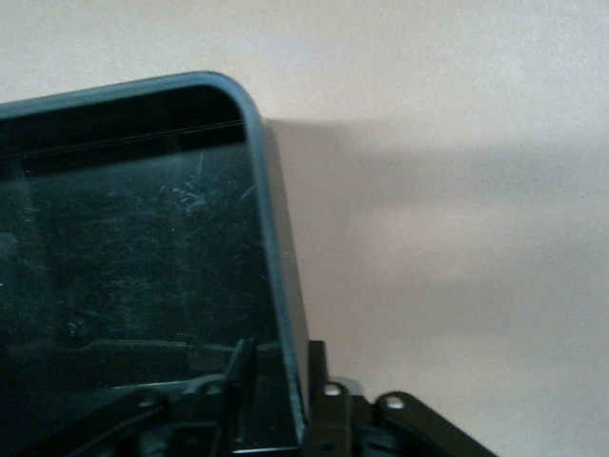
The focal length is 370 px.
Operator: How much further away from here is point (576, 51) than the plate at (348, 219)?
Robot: No plate in this image.
